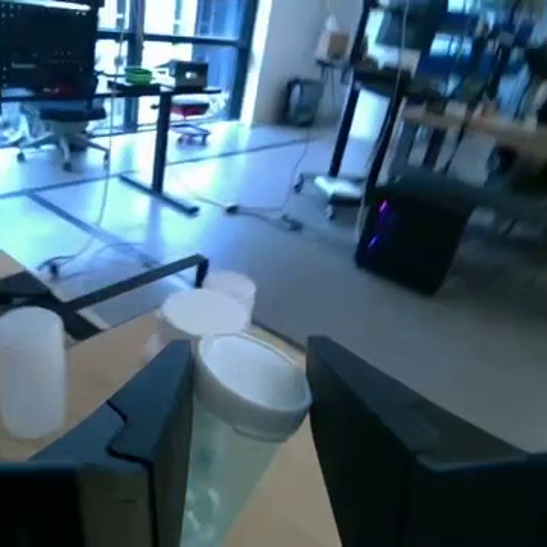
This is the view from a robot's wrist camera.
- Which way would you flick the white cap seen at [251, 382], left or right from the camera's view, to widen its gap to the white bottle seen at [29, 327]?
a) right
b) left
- a) right
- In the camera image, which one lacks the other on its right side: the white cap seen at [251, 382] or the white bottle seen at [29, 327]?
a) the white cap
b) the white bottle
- a) the white cap
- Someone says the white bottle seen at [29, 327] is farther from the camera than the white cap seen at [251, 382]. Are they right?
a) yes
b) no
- a) yes
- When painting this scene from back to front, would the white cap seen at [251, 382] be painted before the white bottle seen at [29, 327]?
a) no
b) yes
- a) no
